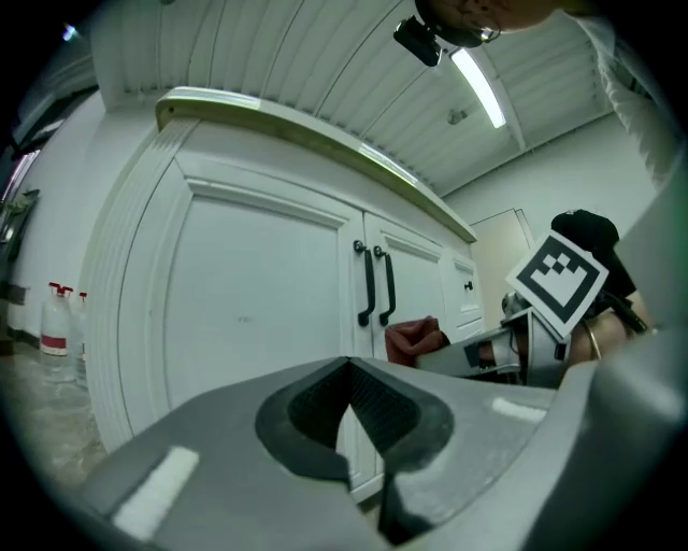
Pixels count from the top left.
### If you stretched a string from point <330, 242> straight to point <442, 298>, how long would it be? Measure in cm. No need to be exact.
31 cm

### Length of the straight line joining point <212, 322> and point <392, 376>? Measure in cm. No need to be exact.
16 cm

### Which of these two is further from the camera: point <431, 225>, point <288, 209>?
Point <431, 225>

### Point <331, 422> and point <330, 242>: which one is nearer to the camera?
Point <331, 422>

